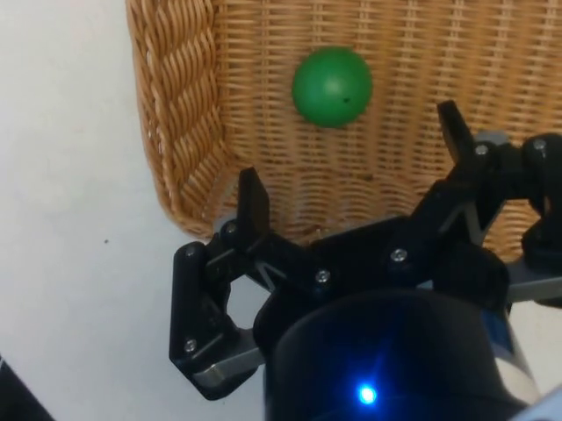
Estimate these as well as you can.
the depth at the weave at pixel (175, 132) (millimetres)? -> 305 millimetres
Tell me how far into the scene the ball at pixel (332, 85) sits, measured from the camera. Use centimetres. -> 27.6 centimetres
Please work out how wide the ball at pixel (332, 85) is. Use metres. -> 0.043 metres
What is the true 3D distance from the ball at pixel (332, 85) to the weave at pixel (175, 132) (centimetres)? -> 9.4 centimetres
